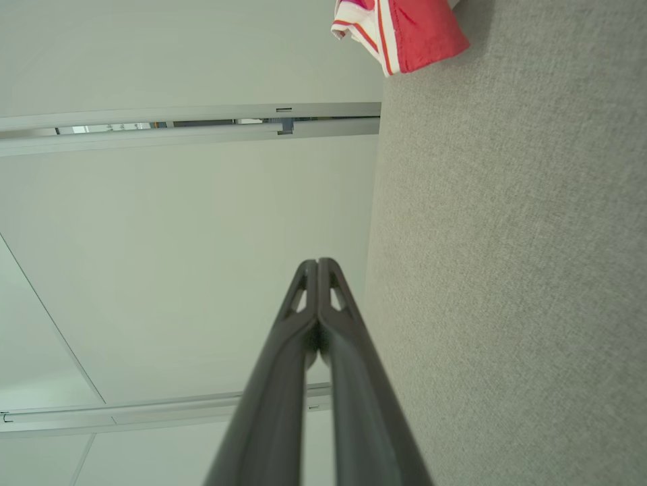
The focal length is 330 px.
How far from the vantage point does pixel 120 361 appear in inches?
40.90

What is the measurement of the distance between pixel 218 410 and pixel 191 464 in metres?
0.182

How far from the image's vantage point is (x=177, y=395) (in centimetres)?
116.6

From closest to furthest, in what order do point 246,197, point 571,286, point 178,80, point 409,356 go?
point 571,286 → point 409,356 → point 178,80 → point 246,197

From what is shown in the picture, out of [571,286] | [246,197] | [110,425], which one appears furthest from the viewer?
[110,425]

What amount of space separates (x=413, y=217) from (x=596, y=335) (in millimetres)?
186

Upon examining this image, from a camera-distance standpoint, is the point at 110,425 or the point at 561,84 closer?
the point at 561,84

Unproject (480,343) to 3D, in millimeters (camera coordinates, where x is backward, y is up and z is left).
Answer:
(-229, -68, -106)

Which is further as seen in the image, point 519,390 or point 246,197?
point 246,197

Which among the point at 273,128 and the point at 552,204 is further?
the point at 273,128

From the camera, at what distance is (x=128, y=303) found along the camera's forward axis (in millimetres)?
930

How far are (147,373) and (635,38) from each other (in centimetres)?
130.6

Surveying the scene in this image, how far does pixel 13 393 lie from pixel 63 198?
82.0cm

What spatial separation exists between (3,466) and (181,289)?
35.74 inches

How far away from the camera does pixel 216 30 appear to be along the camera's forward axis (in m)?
0.647

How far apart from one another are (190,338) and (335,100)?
822mm

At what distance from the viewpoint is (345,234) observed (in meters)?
0.936

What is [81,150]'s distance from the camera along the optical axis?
0.705m

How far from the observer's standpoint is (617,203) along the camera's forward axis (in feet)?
0.443

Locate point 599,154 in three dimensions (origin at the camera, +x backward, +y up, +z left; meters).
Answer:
(-0.139, 0.037, -0.114)

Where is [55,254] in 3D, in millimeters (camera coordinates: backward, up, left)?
(-820, -31, 702)

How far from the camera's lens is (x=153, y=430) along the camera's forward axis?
1.156m

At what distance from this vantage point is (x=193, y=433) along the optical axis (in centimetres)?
114.6
